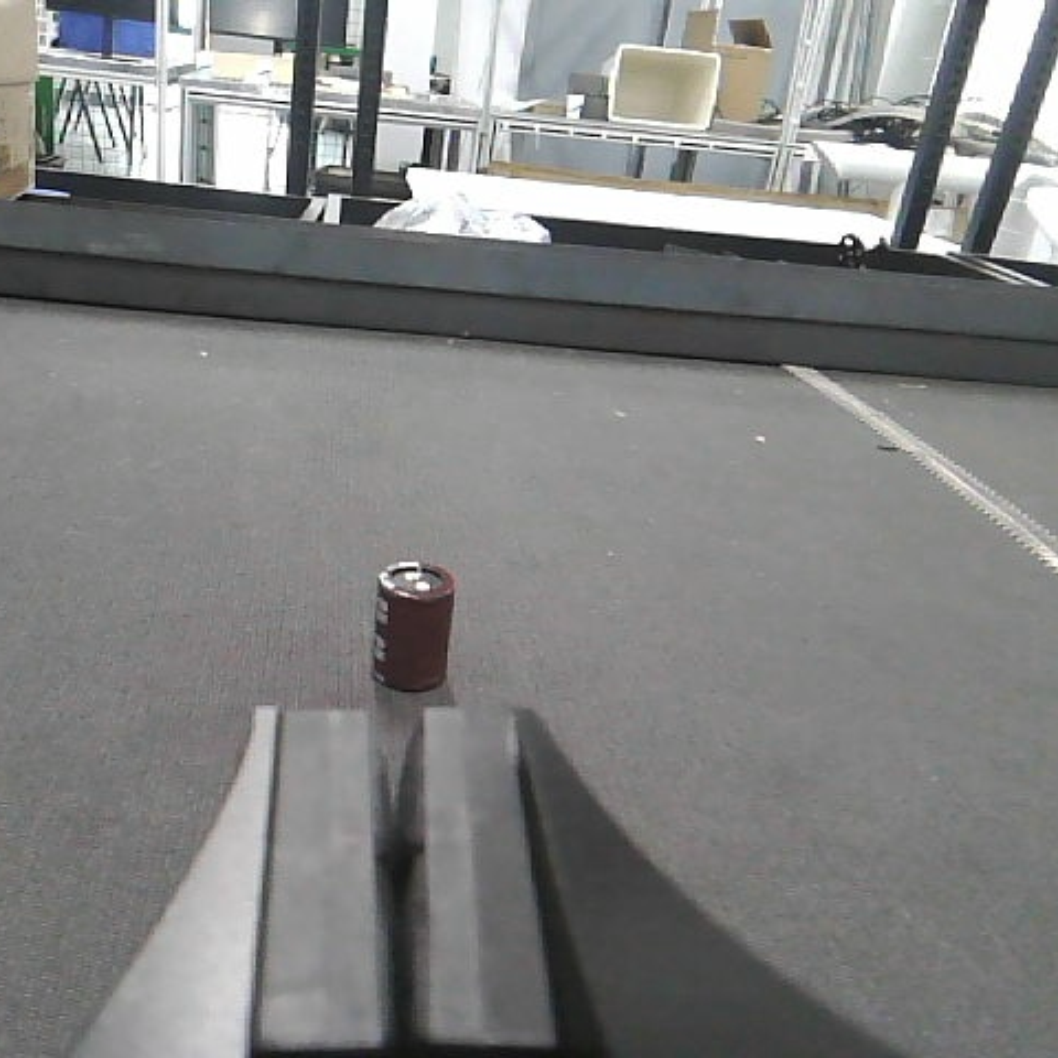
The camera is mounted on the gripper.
The real-world width of the cylindrical capacitor at 415,629 is close to 3 cm.
In this image, the depth of the cylindrical capacitor at 415,629 is roughly 41 cm.
The longest side of the cylindrical capacitor at 415,629 is approximately 5 cm.
